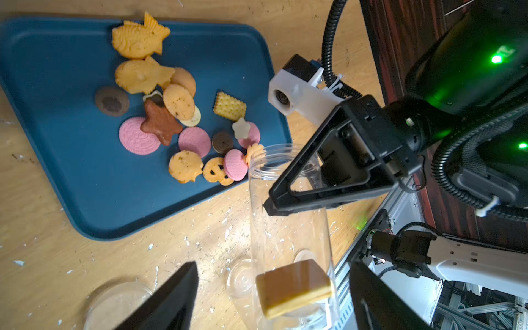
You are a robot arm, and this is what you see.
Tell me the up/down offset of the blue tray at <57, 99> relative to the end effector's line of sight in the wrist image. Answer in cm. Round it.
6 centimetres up
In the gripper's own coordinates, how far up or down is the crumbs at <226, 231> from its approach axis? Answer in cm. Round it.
13 centimetres down
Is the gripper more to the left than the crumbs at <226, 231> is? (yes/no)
no
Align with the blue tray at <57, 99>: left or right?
left
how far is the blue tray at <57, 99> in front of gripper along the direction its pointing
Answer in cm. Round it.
around 14 centimetres
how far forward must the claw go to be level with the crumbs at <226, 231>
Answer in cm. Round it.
around 16 centimetres
